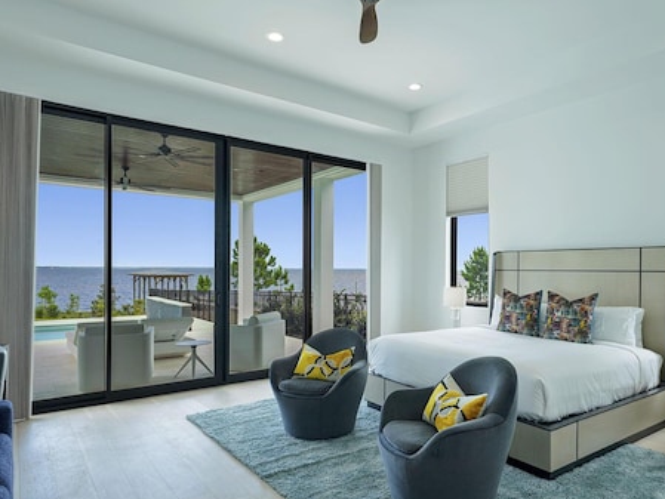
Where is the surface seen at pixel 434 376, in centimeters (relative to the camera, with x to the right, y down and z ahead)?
(79, 98, 357)

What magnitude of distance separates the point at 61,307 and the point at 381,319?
3.73 metres

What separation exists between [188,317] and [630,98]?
4907mm

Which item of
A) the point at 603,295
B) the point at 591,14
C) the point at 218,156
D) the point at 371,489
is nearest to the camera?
the point at 371,489

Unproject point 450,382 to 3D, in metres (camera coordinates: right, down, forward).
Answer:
(0.71, 0.80, 2.79)

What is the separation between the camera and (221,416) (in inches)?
162

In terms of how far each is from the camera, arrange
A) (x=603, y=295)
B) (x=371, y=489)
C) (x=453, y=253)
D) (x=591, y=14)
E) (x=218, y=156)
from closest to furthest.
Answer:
(x=371, y=489) < (x=591, y=14) < (x=603, y=295) < (x=218, y=156) < (x=453, y=253)

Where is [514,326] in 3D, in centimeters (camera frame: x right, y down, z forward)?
(175, 74, 444)

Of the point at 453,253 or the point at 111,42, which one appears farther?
the point at 453,253

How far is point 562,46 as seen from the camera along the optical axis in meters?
4.19

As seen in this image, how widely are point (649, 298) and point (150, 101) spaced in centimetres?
499

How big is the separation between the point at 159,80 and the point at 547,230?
4188 millimetres

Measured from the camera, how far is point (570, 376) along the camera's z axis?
3.03 metres

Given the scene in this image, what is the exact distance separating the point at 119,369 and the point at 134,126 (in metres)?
2.36

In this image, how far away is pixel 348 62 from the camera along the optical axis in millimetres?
4700

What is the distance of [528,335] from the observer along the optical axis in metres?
4.33

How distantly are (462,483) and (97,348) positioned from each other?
3733 mm

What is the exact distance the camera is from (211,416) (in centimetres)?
412

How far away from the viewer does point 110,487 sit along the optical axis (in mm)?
2905

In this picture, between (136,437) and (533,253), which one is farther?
(533,253)

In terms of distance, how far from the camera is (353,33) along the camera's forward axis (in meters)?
4.12

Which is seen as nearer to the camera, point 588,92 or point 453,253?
point 588,92

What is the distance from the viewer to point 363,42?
349 cm
